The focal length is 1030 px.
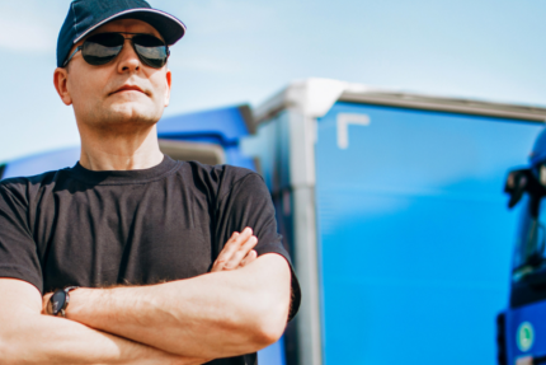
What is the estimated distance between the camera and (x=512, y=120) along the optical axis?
27.7 ft

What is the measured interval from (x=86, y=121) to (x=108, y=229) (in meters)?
0.25

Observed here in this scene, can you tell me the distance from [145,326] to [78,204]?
0.33m

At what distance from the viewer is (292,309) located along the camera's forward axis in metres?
2.13

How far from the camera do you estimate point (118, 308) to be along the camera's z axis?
1.90m

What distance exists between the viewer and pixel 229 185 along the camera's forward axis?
2.16 m

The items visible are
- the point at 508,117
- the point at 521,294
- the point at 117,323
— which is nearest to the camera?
the point at 117,323

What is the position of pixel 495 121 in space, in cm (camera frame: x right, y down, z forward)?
(174, -47, 837)

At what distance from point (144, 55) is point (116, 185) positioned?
11.0 inches

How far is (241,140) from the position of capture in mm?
7225

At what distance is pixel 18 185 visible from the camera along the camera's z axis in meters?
2.11

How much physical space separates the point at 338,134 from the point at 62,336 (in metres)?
5.91

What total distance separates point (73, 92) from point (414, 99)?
6.04 metres

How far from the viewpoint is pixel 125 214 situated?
202 cm

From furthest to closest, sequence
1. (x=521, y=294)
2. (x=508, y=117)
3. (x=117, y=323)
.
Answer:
1. (x=508, y=117)
2. (x=521, y=294)
3. (x=117, y=323)

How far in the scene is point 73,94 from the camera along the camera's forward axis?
2141 mm

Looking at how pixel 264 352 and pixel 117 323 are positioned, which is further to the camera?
pixel 264 352

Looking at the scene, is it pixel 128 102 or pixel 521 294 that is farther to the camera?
pixel 521 294

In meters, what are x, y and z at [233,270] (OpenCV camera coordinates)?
(-0.08, 0.17, 2.04)

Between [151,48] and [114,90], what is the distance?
0.12 m

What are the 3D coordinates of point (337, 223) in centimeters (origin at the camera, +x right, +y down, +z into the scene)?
(46, 30, 756)

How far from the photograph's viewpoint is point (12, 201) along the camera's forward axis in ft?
6.73
